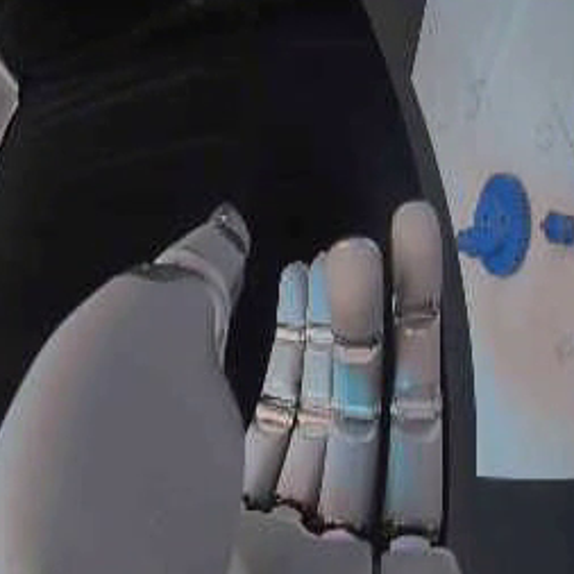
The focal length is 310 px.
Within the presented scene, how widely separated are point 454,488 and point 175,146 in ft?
3.02

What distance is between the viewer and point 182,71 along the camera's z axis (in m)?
0.95

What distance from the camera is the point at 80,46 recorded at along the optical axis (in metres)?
1.14

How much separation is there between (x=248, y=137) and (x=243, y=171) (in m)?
0.10

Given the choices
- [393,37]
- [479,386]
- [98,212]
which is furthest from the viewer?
[98,212]

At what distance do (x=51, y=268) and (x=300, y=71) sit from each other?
0.95 metres

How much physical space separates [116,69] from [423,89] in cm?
124.5

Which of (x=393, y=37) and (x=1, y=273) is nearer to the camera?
(x=393, y=37)

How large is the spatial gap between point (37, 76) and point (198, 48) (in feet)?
3.80

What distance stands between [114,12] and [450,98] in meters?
1.43

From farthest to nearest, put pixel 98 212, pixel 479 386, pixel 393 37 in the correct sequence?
pixel 98 212
pixel 393 37
pixel 479 386

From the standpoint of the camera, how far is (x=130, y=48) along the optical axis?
1069 mm

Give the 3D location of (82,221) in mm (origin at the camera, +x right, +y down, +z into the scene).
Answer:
(-652, -191, 842)

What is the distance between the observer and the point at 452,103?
26.4cm

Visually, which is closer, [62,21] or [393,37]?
[393,37]

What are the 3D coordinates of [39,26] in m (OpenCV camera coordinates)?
(-1.120, -1.107, 0.990)

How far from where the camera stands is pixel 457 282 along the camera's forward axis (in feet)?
0.94

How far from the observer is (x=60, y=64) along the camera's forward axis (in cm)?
119.7

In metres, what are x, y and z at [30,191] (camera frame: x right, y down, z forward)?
(-1.036, -0.359, 0.956)

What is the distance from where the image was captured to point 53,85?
116.1 centimetres

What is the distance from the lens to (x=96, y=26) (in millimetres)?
1067

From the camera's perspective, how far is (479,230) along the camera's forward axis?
8.36 inches
